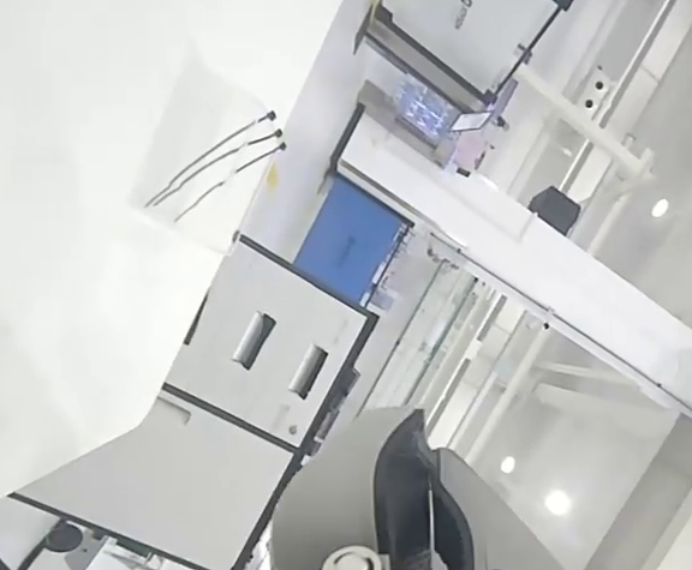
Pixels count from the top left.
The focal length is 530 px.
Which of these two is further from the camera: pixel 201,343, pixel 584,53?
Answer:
Pixel 584,53.
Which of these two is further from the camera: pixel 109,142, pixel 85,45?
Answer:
Pixel 109,142.
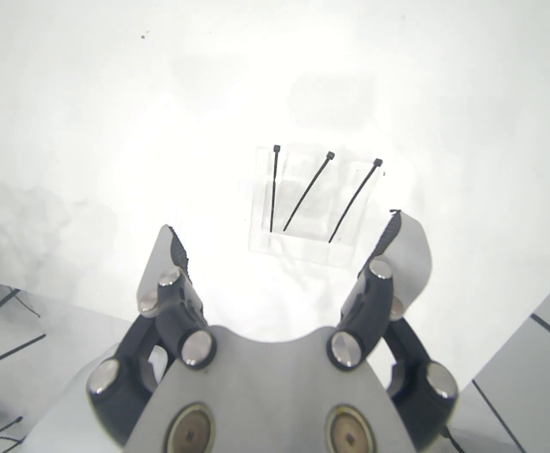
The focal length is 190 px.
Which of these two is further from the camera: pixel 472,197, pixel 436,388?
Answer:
Pixel 472,197.
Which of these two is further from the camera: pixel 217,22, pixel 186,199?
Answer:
Pixel 186,199.
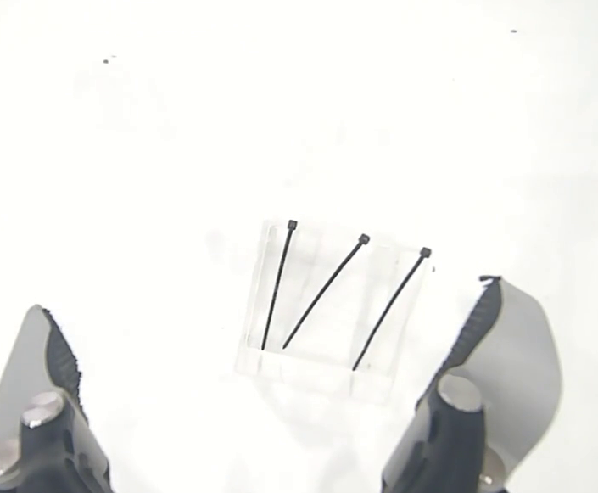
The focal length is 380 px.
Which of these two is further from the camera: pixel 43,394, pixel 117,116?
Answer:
Pixel 117,116.
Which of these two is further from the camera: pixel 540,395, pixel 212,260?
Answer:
Pixel 212,260.
